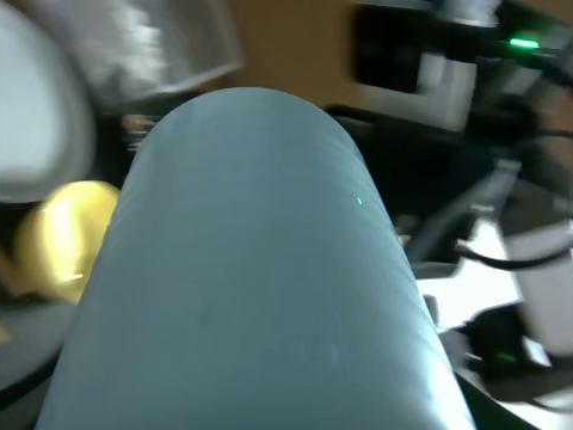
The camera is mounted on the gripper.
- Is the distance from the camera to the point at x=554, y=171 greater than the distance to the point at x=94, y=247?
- no
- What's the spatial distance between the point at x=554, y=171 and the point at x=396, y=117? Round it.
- 14 centimeters
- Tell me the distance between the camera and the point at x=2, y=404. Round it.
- 28 centimeters
